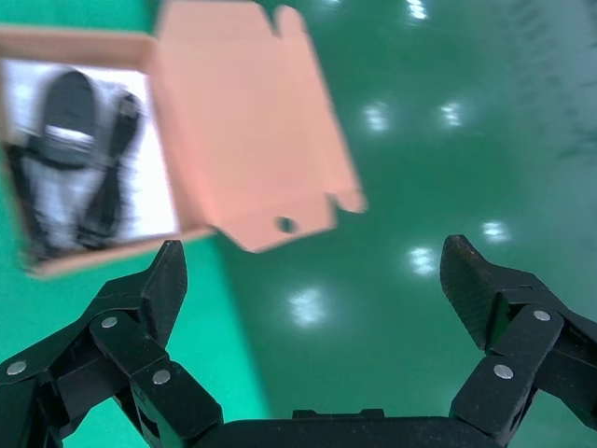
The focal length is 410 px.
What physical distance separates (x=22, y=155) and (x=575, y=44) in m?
1.04

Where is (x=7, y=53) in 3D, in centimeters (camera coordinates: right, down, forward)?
(-30.3, -17.8, 41.4)

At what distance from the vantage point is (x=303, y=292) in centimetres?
54.6

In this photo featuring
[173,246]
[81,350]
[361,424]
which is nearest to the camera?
[361,424]

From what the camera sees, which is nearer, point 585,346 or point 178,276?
point 585,346

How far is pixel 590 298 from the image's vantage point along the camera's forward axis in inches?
32.14

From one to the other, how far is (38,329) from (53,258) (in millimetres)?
68

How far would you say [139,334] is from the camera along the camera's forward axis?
0.09 m

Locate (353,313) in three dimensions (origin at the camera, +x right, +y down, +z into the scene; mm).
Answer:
(77, 127, 581)

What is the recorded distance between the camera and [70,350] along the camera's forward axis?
0.09 metres

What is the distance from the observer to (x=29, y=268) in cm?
38.2

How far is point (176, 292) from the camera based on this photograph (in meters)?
0.14

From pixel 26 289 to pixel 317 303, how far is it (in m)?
0.34

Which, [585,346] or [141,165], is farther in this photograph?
[141,165]

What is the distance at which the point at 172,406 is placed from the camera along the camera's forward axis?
7.3cm

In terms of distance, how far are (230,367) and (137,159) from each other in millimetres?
267

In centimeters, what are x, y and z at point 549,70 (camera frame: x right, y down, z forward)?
(53.5, -32.7, 87.7)

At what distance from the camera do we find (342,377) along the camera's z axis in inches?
21.25

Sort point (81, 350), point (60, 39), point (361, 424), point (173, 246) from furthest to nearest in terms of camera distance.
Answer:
point (60, 39)
point (173, 246)
point (81, 350)
point (361, 424)

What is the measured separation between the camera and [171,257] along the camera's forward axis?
13.5 centimetres

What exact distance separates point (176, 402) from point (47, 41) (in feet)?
1.58

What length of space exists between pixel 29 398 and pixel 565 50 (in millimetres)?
1095

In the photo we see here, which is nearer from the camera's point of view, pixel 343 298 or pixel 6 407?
pixel 6 407
